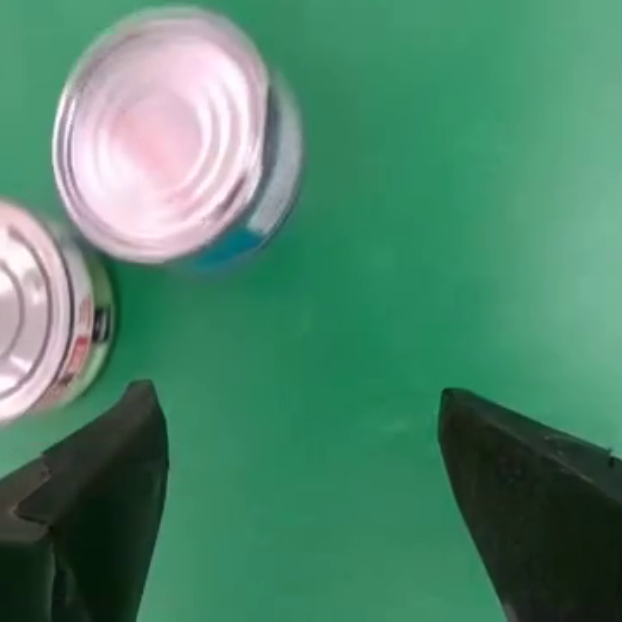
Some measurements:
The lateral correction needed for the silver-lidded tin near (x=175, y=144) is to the left.
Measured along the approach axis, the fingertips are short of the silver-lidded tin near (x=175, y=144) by 92 mm.
